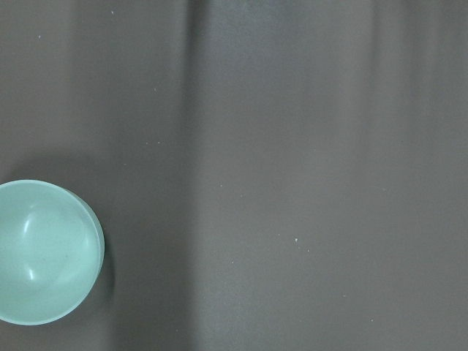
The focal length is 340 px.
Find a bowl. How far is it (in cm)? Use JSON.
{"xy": [51, 232], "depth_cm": 36.3}
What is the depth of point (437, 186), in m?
0.369
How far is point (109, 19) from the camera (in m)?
0.364
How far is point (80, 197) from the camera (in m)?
0.367
